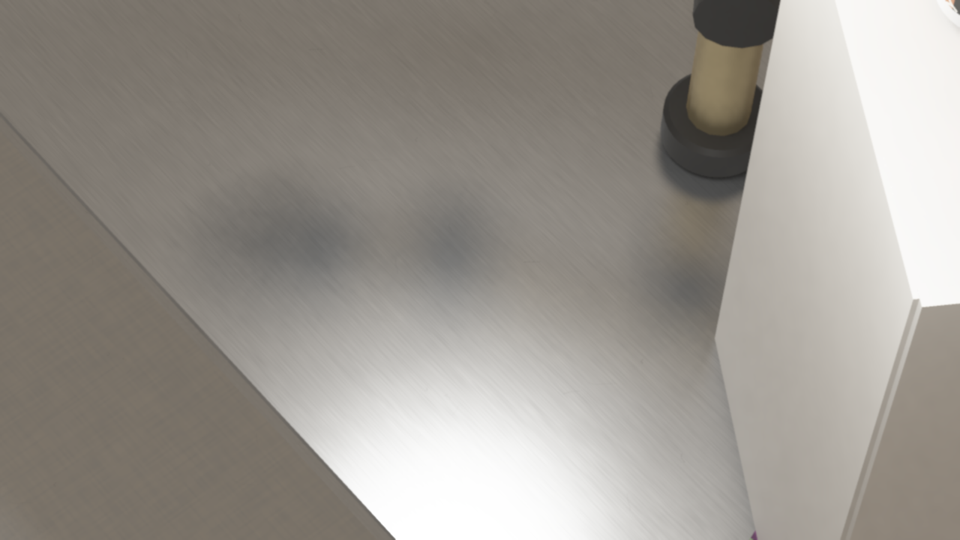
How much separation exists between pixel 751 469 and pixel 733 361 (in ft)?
0.277

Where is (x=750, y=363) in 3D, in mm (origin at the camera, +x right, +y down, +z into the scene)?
(192, 66, 1946)

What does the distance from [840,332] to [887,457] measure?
0.087 m

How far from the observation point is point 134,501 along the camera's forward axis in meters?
3.025

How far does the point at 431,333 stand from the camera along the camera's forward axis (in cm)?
206.9

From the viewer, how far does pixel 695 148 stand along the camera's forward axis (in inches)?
83.87

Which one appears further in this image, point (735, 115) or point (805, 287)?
point (735, 115)

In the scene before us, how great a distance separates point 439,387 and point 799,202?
1.334 feet

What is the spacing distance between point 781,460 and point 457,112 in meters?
0.463

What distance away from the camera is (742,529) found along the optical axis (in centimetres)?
198.6

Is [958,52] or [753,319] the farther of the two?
[753,319]

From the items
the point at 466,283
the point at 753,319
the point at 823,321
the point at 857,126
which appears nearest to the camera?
the point at 857,126

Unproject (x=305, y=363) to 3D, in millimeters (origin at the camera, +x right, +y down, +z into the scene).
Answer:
(-131, 70, 2051)

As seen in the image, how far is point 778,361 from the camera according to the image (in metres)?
1.849

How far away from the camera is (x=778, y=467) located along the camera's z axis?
74.04 inches

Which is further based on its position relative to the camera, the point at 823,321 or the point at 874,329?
the point at 823,321

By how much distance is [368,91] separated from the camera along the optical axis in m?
2.192

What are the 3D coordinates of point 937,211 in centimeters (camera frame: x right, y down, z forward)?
(25.2, -3.2, 151.0)

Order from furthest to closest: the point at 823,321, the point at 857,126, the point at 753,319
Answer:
1. the point at 753,319
2. the point at 823,321
3. the point at 857,126

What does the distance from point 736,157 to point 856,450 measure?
528 mm

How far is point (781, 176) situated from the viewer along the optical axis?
1780 millimetres

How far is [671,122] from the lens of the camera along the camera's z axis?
84.31 inches

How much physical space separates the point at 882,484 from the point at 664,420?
1.328ft
